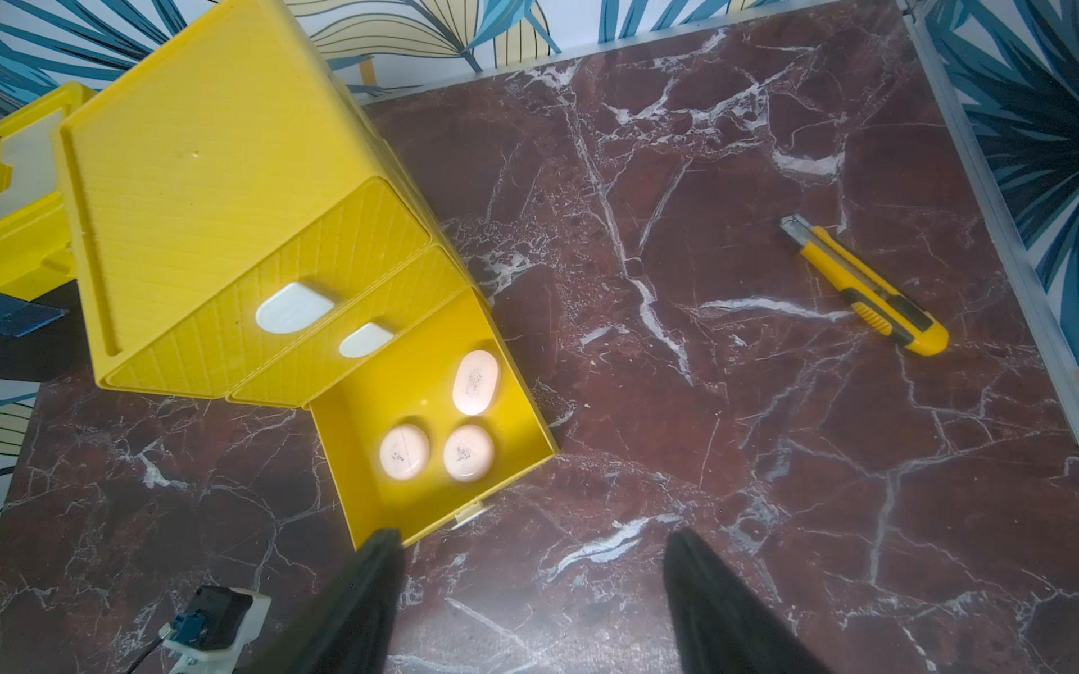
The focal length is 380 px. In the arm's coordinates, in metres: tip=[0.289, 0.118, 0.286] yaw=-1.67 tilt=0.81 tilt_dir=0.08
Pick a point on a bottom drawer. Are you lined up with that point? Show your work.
Bottom drawer: at (399, 389)
Going straight down, the gripper lands at: (586, 492)
Gap right in the picture ≈ -0.195 m
Gap up in the picture ≈ 0.094 m
Picture right, in the arm's axes = (cos(yaw), sin(yaw)) = (cos(-1.67), sin(-1.67)) = (-0.099, -0.995)
Picture up, in the arm's axes = (-sin(yaw), cos(yaw)) = (0.995, -0.099)
Move = gap right * picture right + gap up * picture up = -0.195 * (-0.099, -0.995) + 0.094 * (0.995, -0.099) = (0.113, 0.185) m
Goal = tip + move = (0.289, 0.118) + (0.113, 0.185) = (0.402, 0.303) m
Distance to move = sqrt(0.113^2 + 0.185^2) = 0.217 m
Lined up (within 0.02 m)? 0.217 >= 0.02, so no
